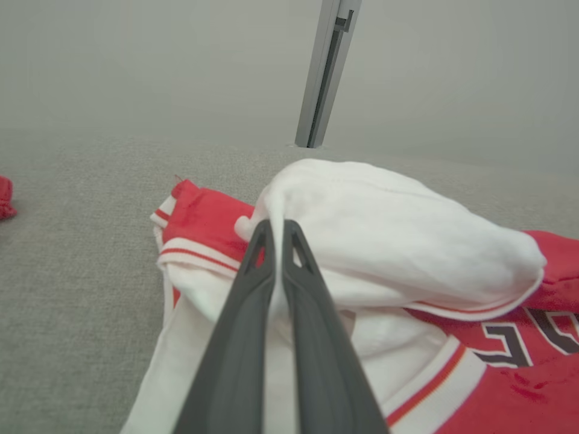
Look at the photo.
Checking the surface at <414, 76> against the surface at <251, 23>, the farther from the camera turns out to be the surface at <414, 76>.
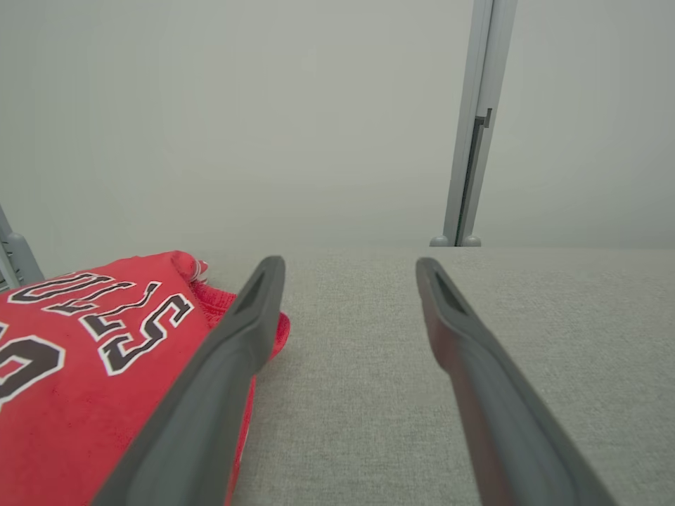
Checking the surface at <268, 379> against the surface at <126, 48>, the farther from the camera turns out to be the surface at <126, 48>.
